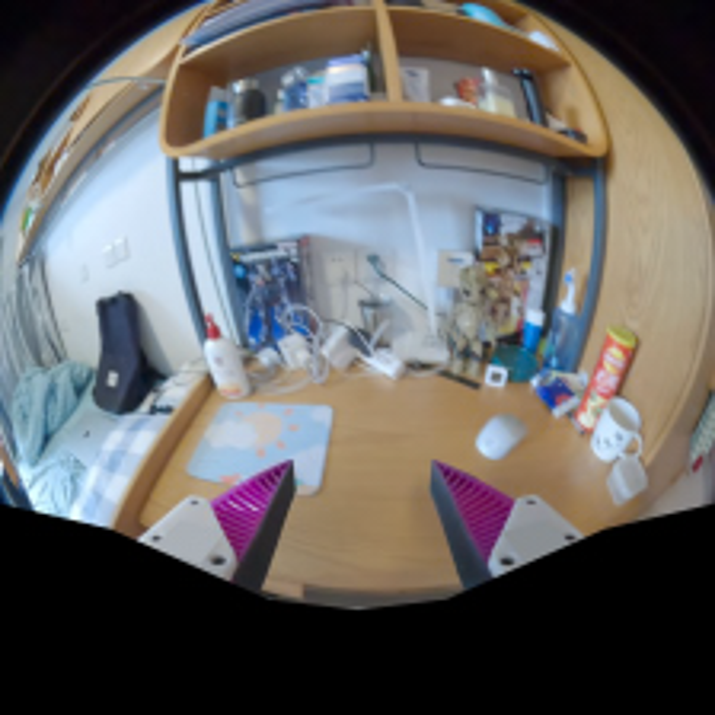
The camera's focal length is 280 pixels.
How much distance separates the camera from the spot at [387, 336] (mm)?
approx. 709 mm

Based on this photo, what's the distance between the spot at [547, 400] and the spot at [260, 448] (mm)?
approx. 583 mm

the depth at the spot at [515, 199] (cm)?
approx. 54 cm

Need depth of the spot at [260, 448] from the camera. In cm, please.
approx. 47 cm

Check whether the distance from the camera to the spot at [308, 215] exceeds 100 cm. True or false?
false

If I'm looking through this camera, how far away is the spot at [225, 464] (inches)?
approx. 17 in

